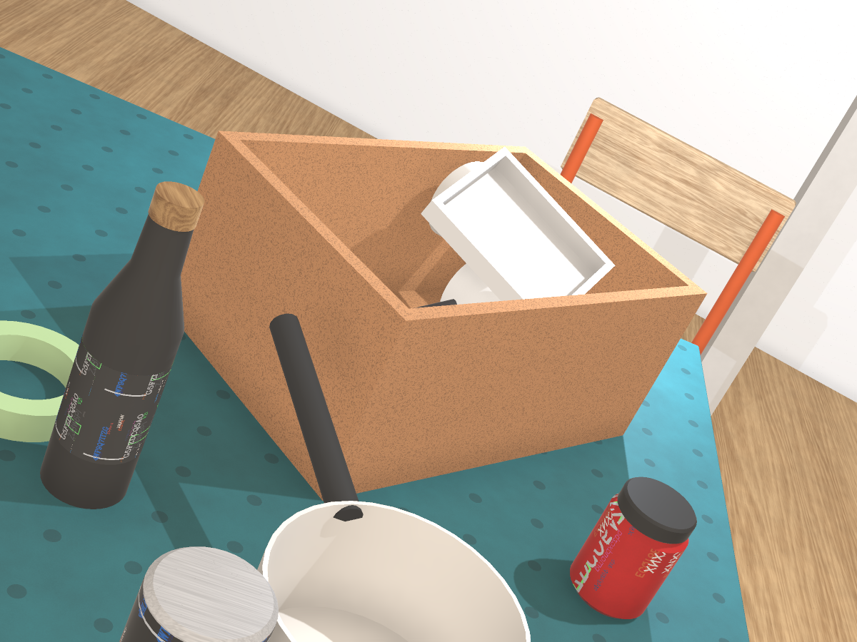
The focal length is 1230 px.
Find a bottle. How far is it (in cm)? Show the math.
Pixel: (123, 361)
Endpoints: (84, 330), (173, 360)
Size in pixels = sqrt((173 - 84)^2 + (360 - 330)^2) = 94 px
Actual size ≈ 5.8 cm
Depth = focal length * actual size / size in pixels = 1230 * 5.8 / 94 = 75.9 cm
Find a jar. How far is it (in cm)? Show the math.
Pixel: (633, 548)
Endpoints: (593, 608), (671, 487)
Size in pixels = sqrt((671 - 593)^2 + (608 - 487)^2) = 144 px
Actual size ≈ 11.0 cm
Depth = focal length * actual size / size in pixels = 1230 * 11.0 / 144 = 94.0 cm
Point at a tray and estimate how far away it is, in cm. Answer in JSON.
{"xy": [515, 233], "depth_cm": 111.5}
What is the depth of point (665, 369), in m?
1.36
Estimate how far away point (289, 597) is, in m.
0.81
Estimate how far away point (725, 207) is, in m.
2.29
